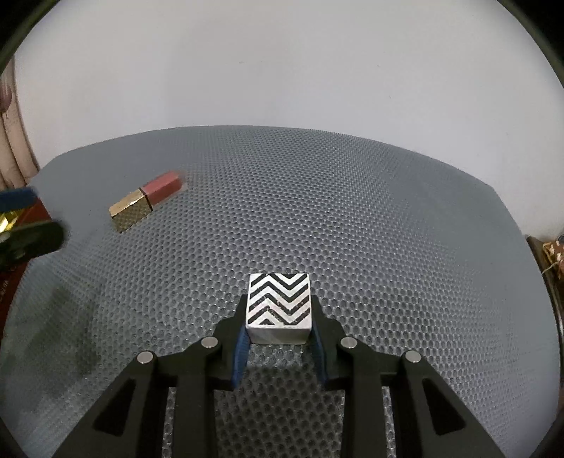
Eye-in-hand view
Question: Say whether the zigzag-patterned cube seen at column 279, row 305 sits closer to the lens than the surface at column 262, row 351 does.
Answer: yes

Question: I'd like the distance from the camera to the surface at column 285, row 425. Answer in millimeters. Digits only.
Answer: 92

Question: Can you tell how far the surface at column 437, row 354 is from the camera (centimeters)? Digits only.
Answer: 11

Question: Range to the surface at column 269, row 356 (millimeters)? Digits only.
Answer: 118

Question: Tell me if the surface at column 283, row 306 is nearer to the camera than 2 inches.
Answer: no

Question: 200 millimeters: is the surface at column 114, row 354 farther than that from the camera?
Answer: no

